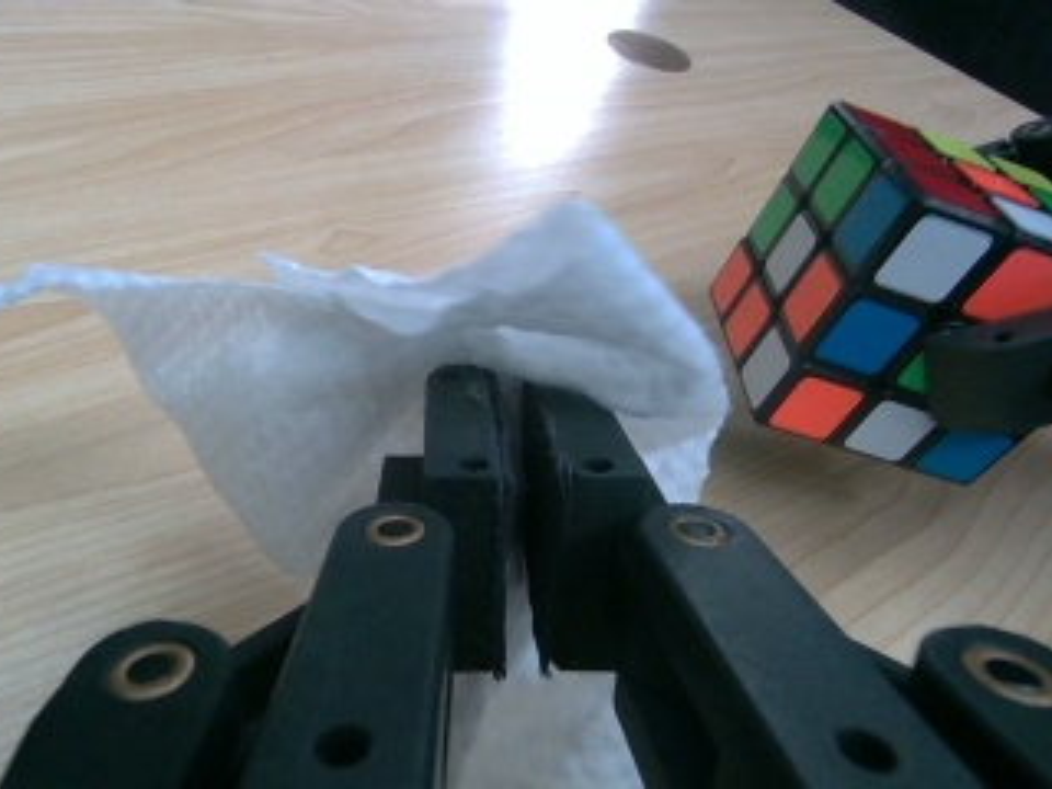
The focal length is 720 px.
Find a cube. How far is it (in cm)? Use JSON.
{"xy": [915, 238], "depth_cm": 12.7}
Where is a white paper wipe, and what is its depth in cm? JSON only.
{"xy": [284, 366], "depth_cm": 10.6}
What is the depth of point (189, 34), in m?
0.31
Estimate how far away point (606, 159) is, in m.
0.31
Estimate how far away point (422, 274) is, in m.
0.23
